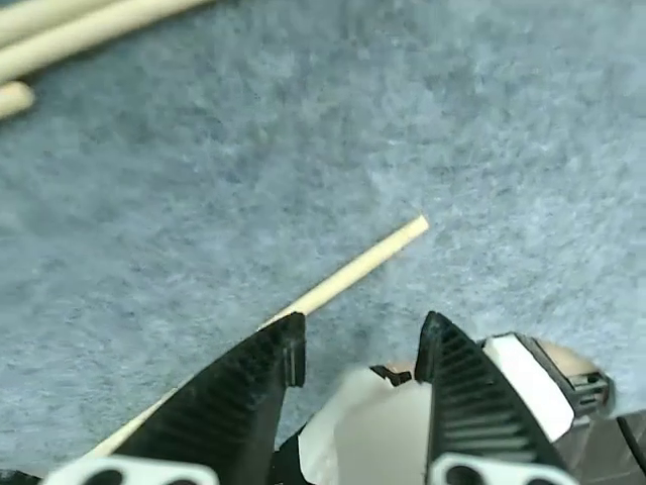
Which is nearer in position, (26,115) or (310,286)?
(26,115)

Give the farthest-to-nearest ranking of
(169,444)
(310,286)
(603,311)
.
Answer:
(603,311) > (310,286) > (169,444)

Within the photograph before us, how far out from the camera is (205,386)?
96 mm

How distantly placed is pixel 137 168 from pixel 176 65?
27 millimetres

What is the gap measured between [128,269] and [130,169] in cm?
3.1

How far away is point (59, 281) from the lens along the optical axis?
12.7 cm

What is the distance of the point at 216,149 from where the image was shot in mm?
110

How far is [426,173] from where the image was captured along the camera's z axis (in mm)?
121

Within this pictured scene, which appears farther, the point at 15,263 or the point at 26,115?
the point at 15,263

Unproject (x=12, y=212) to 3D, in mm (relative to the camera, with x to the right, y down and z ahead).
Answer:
(-80, -7, 113)

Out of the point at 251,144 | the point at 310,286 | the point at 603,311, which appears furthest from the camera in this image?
the point at 603,311

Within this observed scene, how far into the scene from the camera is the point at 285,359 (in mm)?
111

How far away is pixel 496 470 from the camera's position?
72 millimetres

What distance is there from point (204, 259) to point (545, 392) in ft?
0.45

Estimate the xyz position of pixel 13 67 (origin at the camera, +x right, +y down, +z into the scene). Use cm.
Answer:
(-6.5, -3.5, 9.1)

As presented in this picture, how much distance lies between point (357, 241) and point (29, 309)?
97 millimetres

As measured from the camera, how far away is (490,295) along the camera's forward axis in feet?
0.49

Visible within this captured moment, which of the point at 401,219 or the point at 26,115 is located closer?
the point at 26,115

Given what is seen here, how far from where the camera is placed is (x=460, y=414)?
3.49 inches

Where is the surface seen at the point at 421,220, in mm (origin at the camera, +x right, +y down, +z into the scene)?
(25, -6, 130)

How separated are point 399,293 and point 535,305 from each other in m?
0.05

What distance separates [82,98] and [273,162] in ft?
0.14

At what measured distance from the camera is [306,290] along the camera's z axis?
5.49 inches
